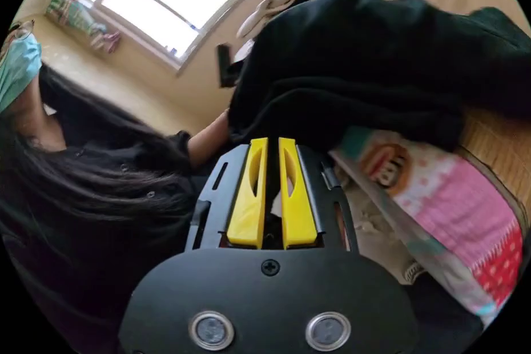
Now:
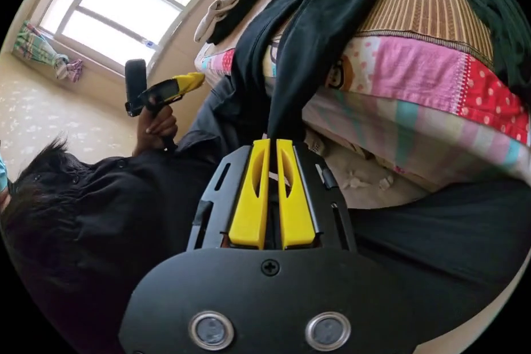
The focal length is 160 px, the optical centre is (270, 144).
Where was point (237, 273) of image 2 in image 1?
on the gripper
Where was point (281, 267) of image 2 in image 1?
on the gripper
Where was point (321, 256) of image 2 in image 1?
on the gripper
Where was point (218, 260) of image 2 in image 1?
on the gripper
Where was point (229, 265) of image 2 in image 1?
on the gripper
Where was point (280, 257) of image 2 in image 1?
on the gripper
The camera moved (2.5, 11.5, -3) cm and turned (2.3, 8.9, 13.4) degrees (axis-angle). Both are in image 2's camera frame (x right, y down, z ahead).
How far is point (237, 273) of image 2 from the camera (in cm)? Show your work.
In image 1: it moves with the camera, so can't triangulate
Depth by eye ≈ 4.3 cm
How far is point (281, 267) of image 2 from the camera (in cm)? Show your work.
In image 1: it moves with the camera, so can't triangulate
Depth by eye ≈ 4.5 cm
